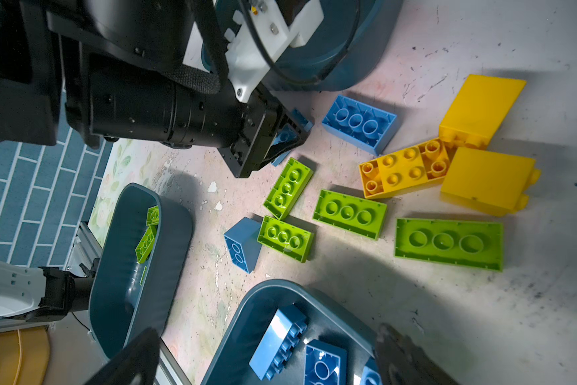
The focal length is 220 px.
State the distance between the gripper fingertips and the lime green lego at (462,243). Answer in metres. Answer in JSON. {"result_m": 0.167}
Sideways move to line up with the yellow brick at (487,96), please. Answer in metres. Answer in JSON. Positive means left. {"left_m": -0.157}
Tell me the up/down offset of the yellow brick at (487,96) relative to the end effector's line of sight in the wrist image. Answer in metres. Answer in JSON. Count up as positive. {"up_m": 0.083}
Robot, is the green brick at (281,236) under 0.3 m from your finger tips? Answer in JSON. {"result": true}
